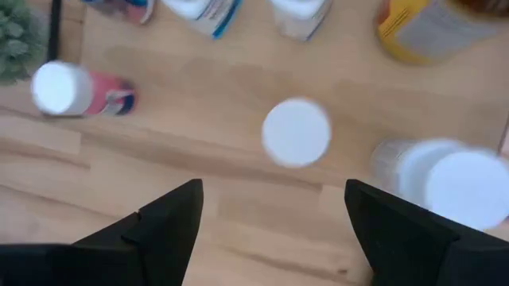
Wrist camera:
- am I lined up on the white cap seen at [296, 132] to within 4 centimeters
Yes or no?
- Yes
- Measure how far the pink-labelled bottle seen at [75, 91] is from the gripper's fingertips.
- 17 centimeters
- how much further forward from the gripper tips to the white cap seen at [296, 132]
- 7 centimeters
